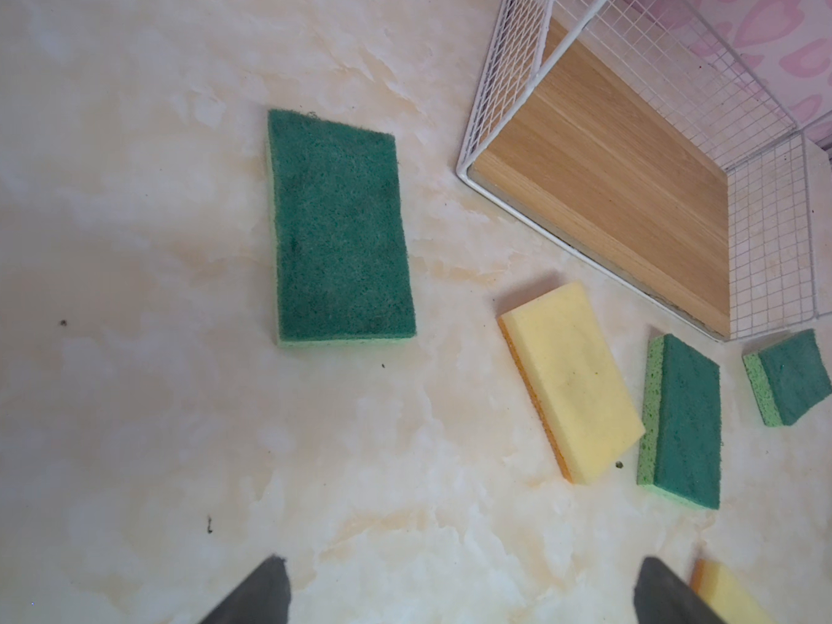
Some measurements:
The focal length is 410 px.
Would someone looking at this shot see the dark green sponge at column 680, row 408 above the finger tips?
Yes.
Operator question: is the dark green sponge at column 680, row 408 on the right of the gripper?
Yes.
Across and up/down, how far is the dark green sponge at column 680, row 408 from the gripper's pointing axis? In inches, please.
Shift 7.0 inches right and 3.8 inches down.
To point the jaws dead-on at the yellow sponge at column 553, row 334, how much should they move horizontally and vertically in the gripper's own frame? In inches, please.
The gripper should go 2.6 inches right and 1.1 inches down.
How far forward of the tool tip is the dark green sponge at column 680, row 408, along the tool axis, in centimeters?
Roughly 20.3 centimeters.
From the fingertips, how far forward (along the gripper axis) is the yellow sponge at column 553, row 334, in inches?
7.3 inches or so.
